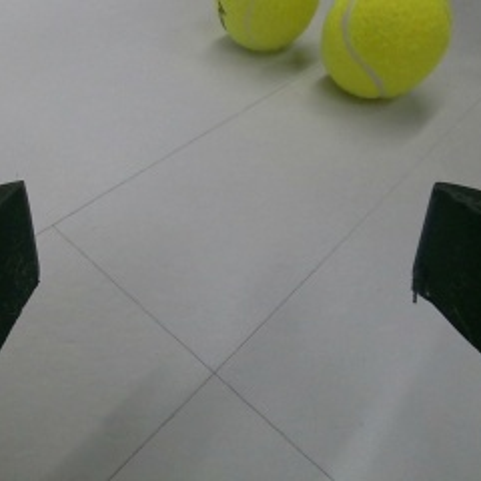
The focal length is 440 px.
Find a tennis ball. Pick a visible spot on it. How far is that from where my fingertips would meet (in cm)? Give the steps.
Where the fingertips would meet: at (217, 221), depth ≈ 10.8 cm
Tennis ball: at (385, 35), depth ≈ 21.5 cm
Ahead = object depth - fingertip depth = 21.5 - 10.8 = 10.7 cm
Right of the fingertips ≈ 8.9 cm
Down from the fingertips ≈ -9.8 cm
Distance = √(ahead² + right² + down²) = √(10.7² + 8.9² + (-9.8)²) = 17.0 cm
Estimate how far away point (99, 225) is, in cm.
18.1
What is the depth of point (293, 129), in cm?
23.4
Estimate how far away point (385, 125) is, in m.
0.241
